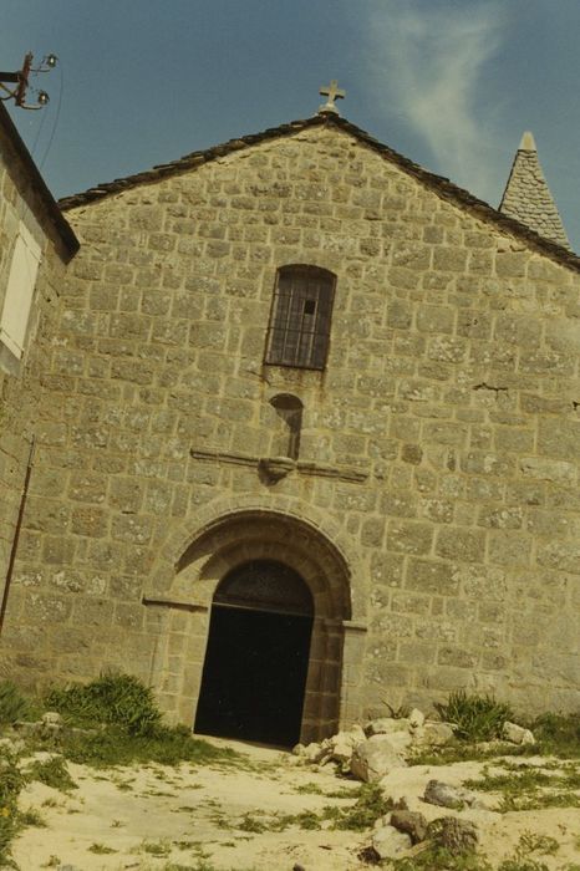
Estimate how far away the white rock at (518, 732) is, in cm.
932.0
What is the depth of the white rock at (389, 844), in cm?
557.4
